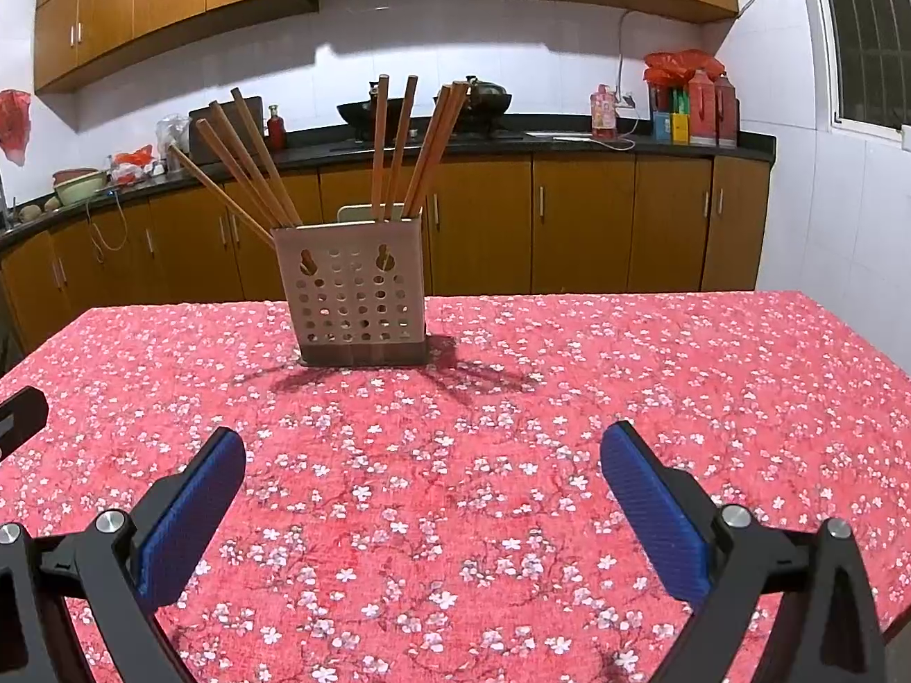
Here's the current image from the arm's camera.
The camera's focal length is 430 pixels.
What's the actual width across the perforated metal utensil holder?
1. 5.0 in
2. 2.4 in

1

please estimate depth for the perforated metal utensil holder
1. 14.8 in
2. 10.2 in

1

